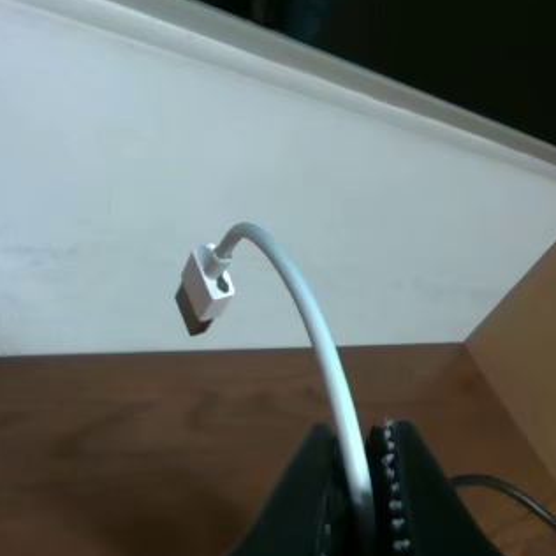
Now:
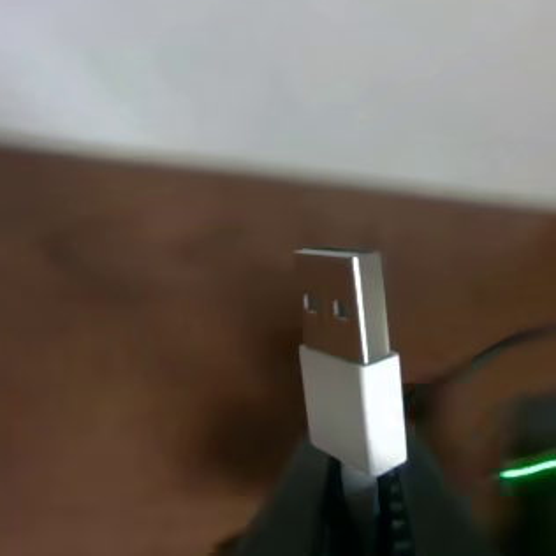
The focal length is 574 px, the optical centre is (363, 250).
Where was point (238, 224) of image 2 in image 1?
[127, 414]
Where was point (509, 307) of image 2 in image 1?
hidden
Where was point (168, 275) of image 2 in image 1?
[50, 478]
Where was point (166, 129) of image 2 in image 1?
[49, 332]
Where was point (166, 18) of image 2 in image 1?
[37, 238]
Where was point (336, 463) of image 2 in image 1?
on the gripper
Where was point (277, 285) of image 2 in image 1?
[168, 471]
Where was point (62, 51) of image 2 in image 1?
out of view
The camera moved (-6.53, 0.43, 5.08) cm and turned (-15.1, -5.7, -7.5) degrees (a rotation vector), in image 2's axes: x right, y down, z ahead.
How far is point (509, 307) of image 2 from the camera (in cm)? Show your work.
Same point in image 1: hidden, so can't triangulate
Depth by eye ≈ 76.3 cm
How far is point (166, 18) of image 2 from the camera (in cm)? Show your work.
Same point in image 1: (37, 238)
Lens distortion: small
With the camera's turn undone = (37, 238) rotated by (15.1, 5.7, 7.5) degrees = (109, 47)
Parallax in x = 109 − 166 = -57 px
Pixels from centre = 109 − 363 = -254 px
Depth = (focal length × move right − pixels from centre × move ahead) ÷ parallax = (574 × (-6.53) − (-254) × 5.08) ÷ (-57) = (-3748.22 − (-1290.32)) ÷ (-57) = -2457.9 ÷ (-57) = 43.1 cm
